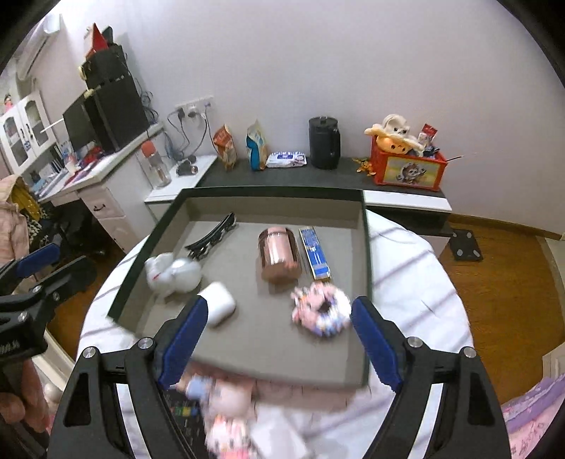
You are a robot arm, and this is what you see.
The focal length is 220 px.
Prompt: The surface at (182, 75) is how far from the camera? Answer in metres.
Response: Looks like 0.786 metres.

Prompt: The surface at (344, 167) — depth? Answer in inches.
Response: Maybe 37.7 inches.

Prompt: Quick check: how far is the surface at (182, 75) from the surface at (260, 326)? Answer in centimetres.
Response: Straight line: 119.0 centimetres.

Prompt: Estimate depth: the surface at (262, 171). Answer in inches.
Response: It's 39.7 inches away.

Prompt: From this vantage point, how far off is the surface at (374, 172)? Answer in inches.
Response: That's 34.9 inches.

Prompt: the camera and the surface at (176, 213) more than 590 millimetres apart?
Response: No.

